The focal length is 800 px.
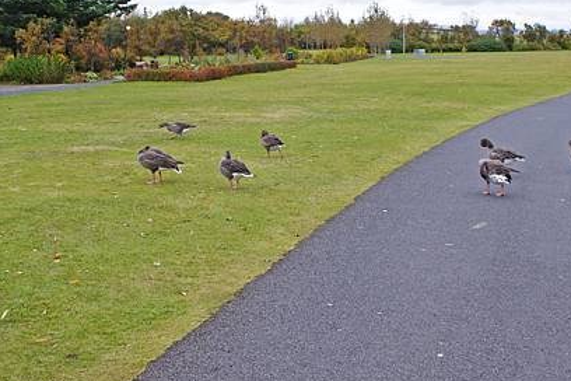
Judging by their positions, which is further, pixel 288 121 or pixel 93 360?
pixel 288 121

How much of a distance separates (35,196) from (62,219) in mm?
1653

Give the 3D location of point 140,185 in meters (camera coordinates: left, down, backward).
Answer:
(2.25, -0.08, -12.41)

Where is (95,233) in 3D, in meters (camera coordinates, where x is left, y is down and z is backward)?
(2.21, 0.50, -9.31)

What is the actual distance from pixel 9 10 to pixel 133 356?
52.0 m

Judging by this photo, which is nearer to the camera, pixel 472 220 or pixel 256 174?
pixel 472 220

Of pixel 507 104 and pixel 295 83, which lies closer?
pixel 507 104

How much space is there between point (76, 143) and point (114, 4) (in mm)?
41618

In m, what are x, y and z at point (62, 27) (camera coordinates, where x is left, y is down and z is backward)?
(14.69, -10.73, -52.50)

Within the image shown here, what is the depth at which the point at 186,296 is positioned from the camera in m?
7.11

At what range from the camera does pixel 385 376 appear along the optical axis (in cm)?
529

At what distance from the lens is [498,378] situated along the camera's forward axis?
5.26 metres

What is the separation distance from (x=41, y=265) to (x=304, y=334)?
3197 mm

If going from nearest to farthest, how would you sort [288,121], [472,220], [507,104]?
[472,220]
[288,121]
[507,104]

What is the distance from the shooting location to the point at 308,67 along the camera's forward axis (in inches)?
2429

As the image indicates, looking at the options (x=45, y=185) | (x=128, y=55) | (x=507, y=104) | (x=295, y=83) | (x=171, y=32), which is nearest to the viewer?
(x=45, y=185)

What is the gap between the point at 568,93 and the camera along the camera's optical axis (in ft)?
113

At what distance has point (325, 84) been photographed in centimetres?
3966

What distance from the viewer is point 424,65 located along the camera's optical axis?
203 ft

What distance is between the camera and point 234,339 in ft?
19.7

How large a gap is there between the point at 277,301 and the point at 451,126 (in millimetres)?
15759

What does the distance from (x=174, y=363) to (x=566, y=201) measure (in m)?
7.75

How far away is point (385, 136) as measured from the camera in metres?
19.1
